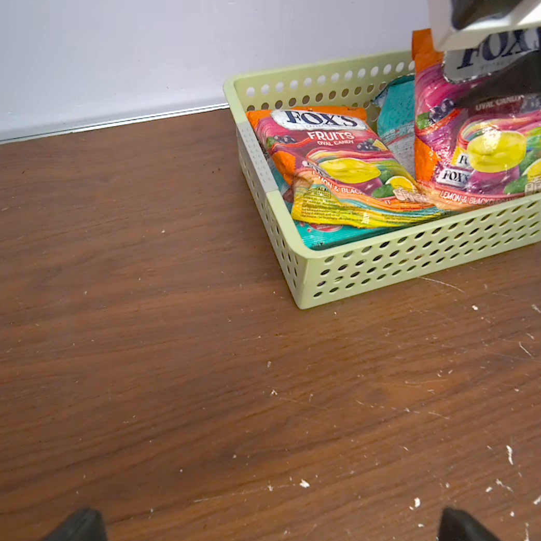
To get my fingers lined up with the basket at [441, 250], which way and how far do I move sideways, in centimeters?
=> 15.4 cm to the right
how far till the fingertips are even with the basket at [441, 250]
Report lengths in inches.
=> approximately 9.2 in
